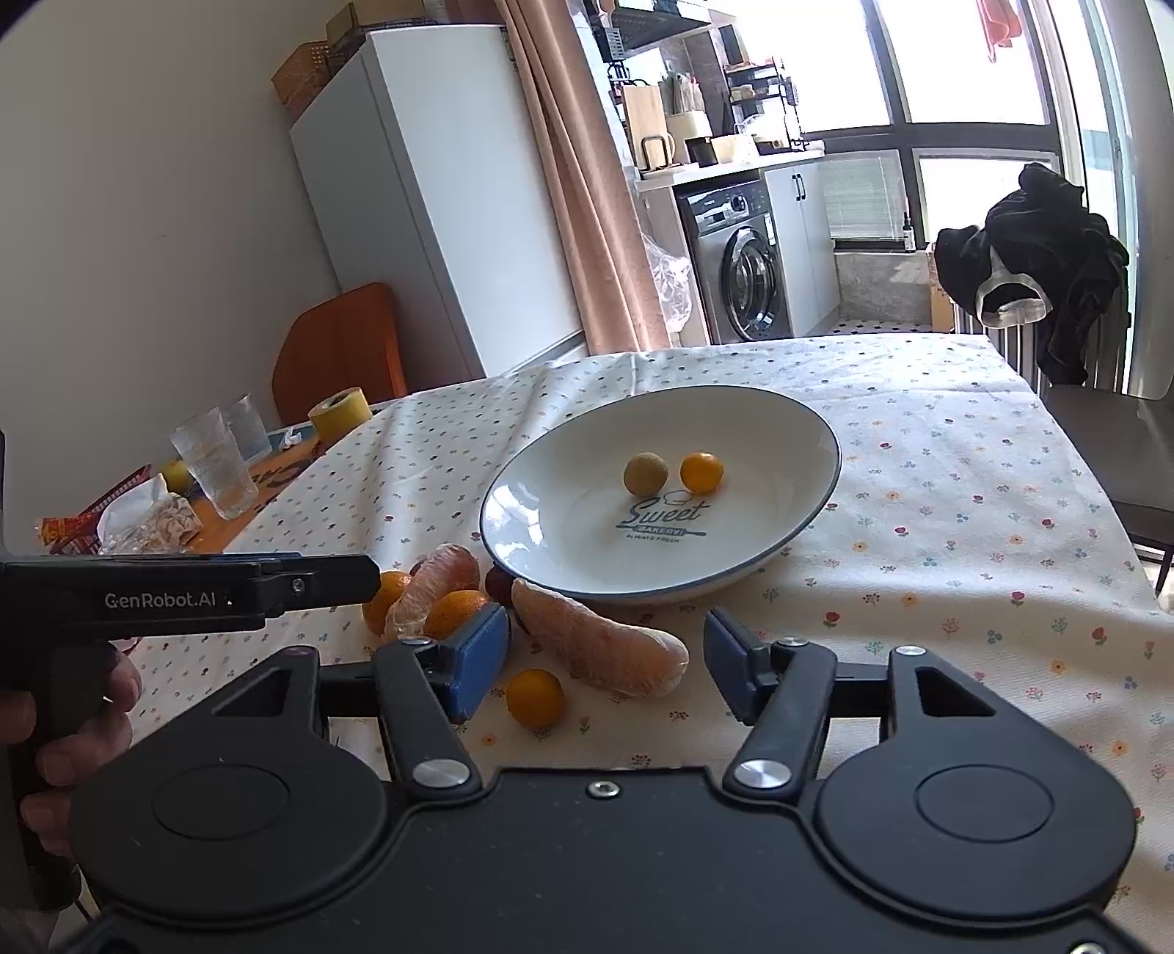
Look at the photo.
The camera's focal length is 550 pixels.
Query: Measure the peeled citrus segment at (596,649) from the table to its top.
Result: It stands 0.041 metres high.
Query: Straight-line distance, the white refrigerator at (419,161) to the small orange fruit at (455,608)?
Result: Around 1.026 metres, point to point.
